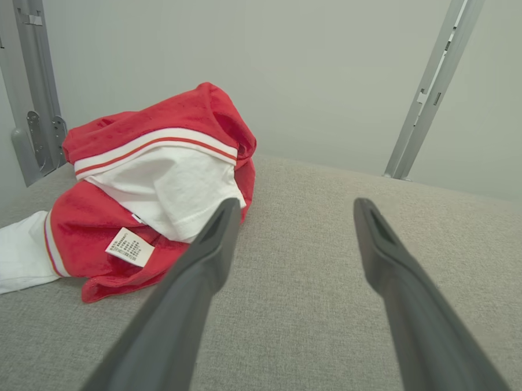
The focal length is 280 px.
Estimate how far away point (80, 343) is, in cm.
19.3
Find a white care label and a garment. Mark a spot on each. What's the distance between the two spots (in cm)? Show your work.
White care label: at (129, 247), depth ≈ 22.6 cm
Garment: at (161, 158), depth ≈ 22.7 cm
Gap across the image ≈ 7.7 cm
Depth gap = 22.7 − 22.6 = 0.1 cm
Straight-line distance = √(gap across the image² + depth gap²) = √(7.7² + 0.1²) = 7.7 cm
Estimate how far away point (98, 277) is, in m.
0.216
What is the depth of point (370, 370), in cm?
21.5
